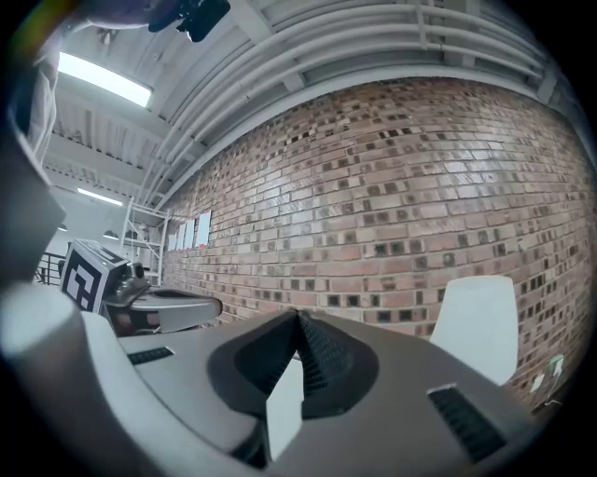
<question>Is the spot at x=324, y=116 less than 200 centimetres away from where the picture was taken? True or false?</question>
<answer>True</answer>
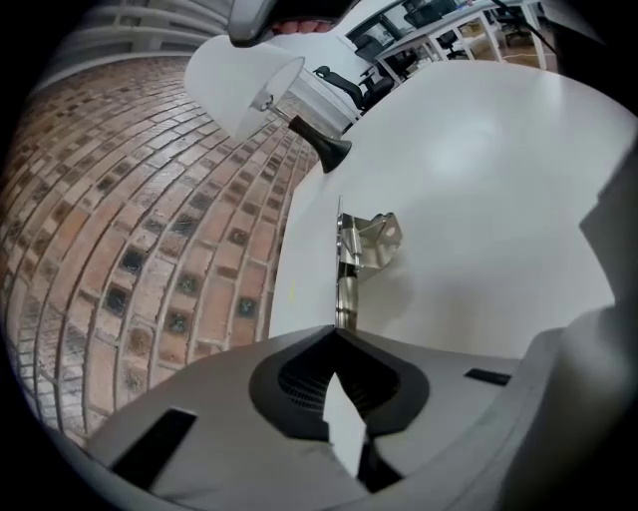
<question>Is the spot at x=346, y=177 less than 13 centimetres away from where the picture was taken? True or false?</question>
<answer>False</answer>
